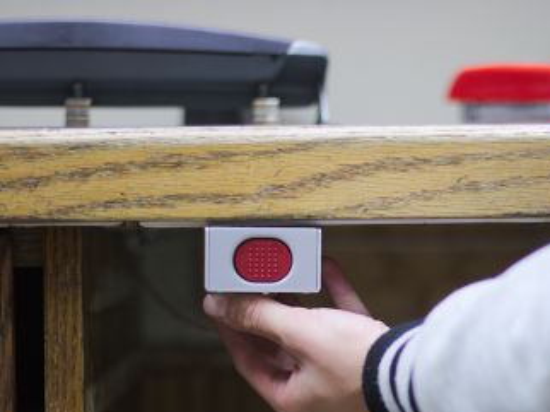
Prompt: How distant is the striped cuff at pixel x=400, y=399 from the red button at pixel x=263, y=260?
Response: 150 mm

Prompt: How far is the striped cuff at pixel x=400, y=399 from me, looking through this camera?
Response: 843 mm

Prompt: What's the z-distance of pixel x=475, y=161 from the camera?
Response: 913 mm

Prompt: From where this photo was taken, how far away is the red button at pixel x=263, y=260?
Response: 935 mm

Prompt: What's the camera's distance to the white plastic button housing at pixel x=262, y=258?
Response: 935 mm

